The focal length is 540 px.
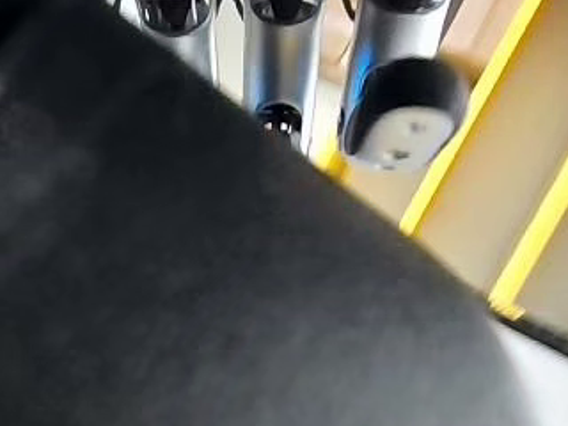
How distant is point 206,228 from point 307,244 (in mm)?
11

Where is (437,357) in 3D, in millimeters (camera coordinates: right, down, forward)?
(16, 15, 56)

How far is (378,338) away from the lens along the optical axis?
0.178ft

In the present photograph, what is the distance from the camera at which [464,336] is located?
5.9 centimetres

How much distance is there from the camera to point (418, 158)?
0.143m

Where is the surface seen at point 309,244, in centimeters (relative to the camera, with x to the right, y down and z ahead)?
(0.3, 0.3, 5.4)

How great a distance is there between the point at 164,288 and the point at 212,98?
22 mm

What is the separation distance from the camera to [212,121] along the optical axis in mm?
54

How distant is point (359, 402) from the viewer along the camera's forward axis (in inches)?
1.98

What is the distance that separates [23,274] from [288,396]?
0.025 meters

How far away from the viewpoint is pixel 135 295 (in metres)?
0.045

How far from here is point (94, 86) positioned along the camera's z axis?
0.050 metres

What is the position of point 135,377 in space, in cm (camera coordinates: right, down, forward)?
(-1.2, 1.3, 4.2)

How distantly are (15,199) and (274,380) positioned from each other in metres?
0.028

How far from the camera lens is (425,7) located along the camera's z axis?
99 millimetres

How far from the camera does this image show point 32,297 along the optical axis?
0.041m

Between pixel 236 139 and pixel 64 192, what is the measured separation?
18mm
